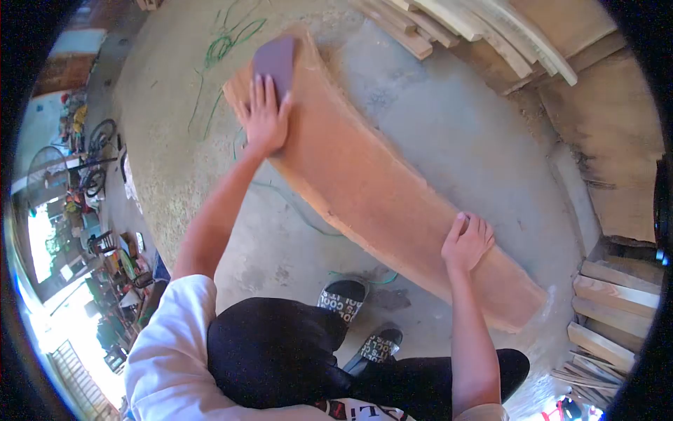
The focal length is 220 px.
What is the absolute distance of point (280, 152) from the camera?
1.424 ft

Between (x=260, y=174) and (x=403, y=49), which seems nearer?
(x=403, y=49)

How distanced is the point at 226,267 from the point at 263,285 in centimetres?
15.6

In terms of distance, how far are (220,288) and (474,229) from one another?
823 mm

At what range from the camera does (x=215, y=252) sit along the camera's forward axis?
0.994 ft

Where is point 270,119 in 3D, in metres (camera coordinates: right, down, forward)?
(-0.139, -0.172, 0.375)

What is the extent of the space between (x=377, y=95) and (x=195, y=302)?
0.49 metres

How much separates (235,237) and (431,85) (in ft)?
2.22

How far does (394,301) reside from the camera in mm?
565

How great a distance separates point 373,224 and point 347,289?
213 millimetres

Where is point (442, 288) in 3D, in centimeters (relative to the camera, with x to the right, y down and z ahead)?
(23.6, 18.9, 44.4)

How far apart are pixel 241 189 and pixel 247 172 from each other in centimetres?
3.1

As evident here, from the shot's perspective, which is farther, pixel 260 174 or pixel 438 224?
pixel 260 174

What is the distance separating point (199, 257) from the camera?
28.1cm

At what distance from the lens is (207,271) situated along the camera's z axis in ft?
0.94

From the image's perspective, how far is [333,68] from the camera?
1.411 feet

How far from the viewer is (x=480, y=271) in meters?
0.41

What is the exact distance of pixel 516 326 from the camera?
0.42 metres

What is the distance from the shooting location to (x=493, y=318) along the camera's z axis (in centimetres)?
42.6

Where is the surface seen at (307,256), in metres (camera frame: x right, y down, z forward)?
(-0.093, 0.127, 0.559)
